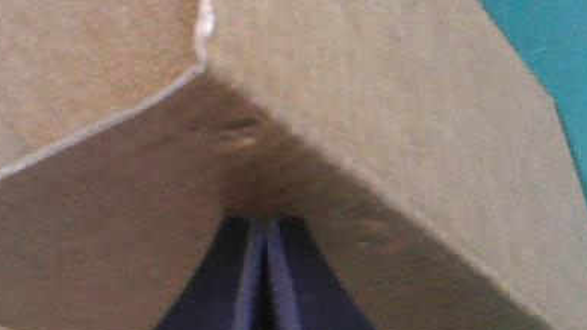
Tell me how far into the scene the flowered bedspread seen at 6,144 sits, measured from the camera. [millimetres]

I can't see the flowered bedspread here.

